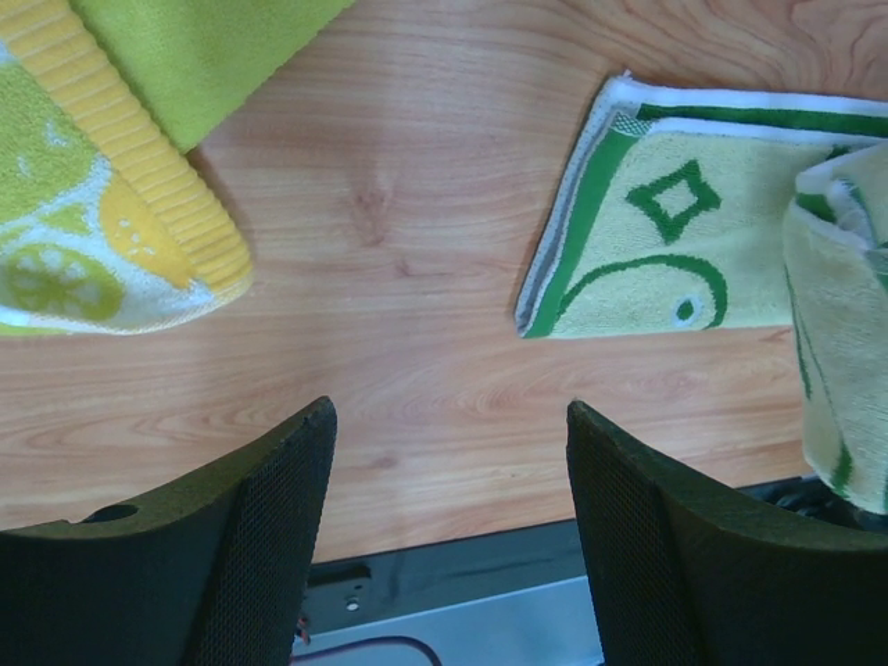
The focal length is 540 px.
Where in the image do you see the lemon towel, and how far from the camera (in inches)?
<97, 222>, 6.6 inches

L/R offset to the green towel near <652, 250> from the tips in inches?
3.6 inches right

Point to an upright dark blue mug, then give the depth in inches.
Not in the image

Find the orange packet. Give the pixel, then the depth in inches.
Not in this picture

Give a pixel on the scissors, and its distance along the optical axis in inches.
Not in the image

